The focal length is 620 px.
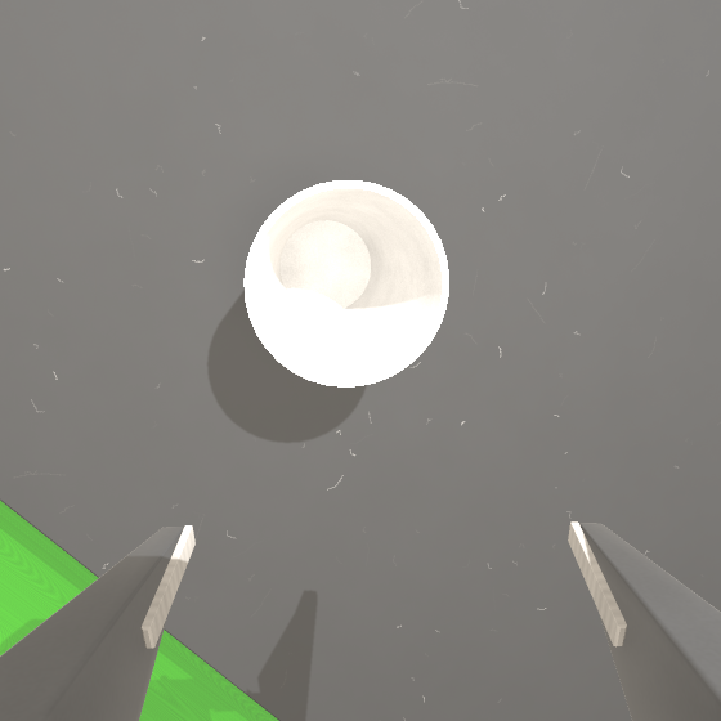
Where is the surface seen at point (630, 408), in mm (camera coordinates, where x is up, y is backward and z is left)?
(-31, -394, -171)

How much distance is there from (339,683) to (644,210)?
0.354m

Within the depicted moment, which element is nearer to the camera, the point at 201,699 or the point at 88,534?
the point at 88,534

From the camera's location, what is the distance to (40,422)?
34.5 centimetres

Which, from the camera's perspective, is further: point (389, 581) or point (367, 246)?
point (389, 581)

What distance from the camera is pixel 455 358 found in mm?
370

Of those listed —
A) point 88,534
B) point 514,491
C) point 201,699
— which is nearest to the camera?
point 88,534

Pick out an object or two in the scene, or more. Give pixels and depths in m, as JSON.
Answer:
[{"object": "cup", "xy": [346, 283], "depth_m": 0.347}]

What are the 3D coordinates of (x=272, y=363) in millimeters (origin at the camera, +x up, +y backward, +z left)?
(-2, -355, 51)

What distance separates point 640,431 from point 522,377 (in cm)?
9.1

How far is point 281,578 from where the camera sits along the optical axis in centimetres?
38.6

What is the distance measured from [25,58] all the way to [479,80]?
23.2 cm

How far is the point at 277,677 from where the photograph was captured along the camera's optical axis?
0.401 m

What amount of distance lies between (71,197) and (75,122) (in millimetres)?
37

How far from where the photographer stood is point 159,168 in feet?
1.063

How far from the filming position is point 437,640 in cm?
41.2

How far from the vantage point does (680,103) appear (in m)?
0.355

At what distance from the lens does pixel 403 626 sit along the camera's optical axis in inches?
15.99
